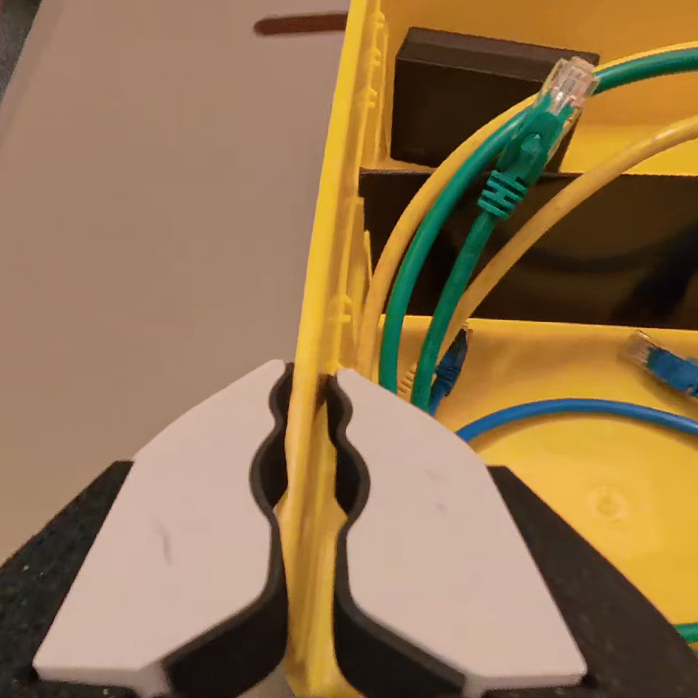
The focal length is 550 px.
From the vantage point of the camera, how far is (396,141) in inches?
11.25

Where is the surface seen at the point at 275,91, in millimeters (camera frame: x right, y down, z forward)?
(-46, -146, 342)

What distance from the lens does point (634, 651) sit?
63 mm

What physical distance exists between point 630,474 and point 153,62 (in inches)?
13.92

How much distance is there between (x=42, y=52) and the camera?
0.371 metres

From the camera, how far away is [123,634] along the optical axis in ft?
0.200

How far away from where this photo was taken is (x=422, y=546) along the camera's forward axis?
77 mm

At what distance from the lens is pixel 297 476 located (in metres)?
0.113

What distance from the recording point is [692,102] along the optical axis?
0.297 metres

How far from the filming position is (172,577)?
6.9cm

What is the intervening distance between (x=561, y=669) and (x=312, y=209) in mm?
258

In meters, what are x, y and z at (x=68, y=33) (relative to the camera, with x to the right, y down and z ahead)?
(-0.187, -0.202, 0.380)

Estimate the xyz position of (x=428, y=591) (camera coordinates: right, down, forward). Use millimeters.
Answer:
(10, 32, 69)

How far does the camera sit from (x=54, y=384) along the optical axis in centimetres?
23.9
